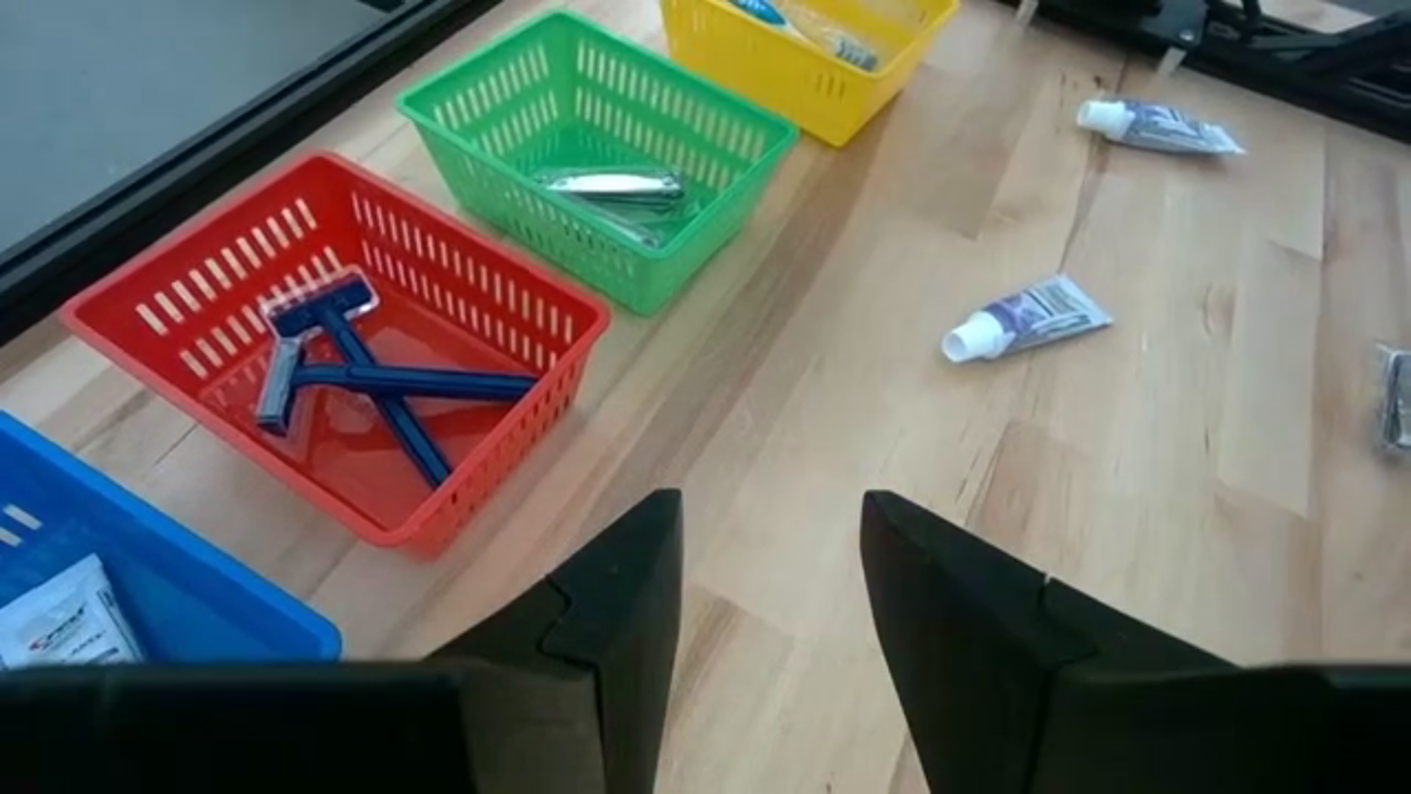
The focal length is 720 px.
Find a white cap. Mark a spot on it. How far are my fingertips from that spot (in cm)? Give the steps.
Where the fingertips would meet: at (777, 528), depth ≈ 11.0 cm
White cap: at (977, 340), depth ≈ 32.5 cm
Ahead = object depth − fingertip depth = 32.5 − 11.0 = 21.5 cm
Right of the fingertips ≈ 11.1 cm
Down from the fingertips ≈ -4.8 cm
Total distance = √(ahead² + right² + down²) = √(21.5² + 11.1² + (-4.8)²) = 24.7 cm
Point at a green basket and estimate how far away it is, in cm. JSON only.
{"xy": [561, 100], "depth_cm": 39.1}
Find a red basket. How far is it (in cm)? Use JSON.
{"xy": [477, 312], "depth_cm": 29.9}
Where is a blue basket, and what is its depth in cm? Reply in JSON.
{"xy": [208, 614], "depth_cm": 23.9}
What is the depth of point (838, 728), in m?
0.245
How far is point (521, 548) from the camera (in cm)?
26.8
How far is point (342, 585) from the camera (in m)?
0.254
